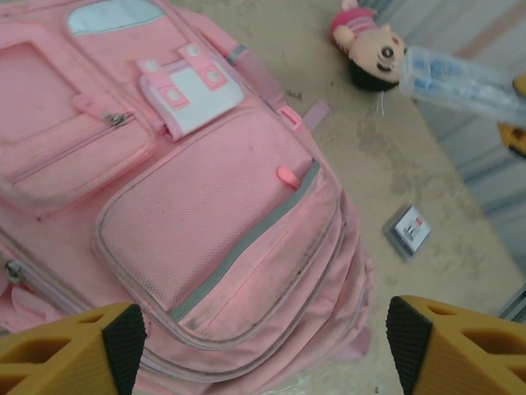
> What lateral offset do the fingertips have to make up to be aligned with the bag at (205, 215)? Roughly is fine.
Left by 5 centimetres
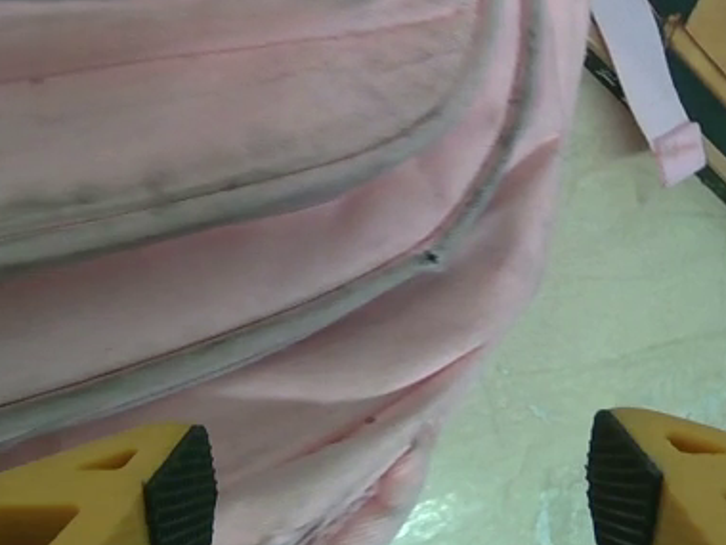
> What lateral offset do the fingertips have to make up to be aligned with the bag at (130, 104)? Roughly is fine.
Left by 4 centimetres
